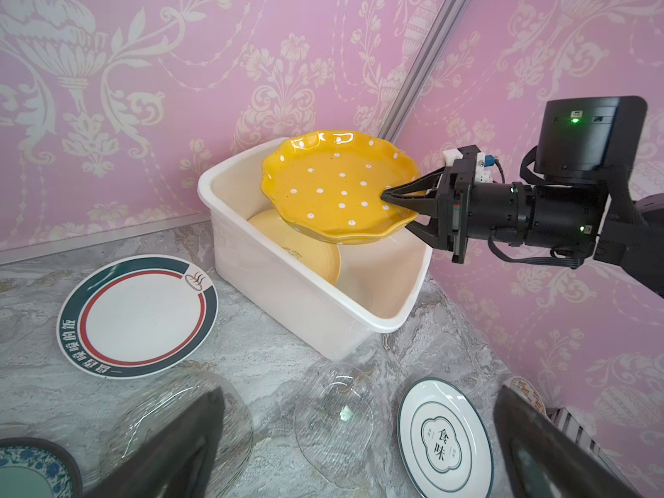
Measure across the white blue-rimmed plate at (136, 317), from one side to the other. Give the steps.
Physical span ≈ 17.5 cm
Edge pixels: (120, 260), (153, 373)
Span in the image = √((153 − 120)² + (373 − 260)²) = 118 px
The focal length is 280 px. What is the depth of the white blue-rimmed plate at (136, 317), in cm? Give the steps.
Depth = focal length × physical span ÷ span in the image = 280 × 17.5 ÷ 118 = 41.5 cm
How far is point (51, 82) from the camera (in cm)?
31.2
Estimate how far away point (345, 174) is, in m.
0.362
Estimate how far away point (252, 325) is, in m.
0.464
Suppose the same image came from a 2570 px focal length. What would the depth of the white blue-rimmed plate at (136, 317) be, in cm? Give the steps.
Depth = focal length × physical span ÷ span in the image = 2570 × 17.5 ÷ 118 = 381.1 cm
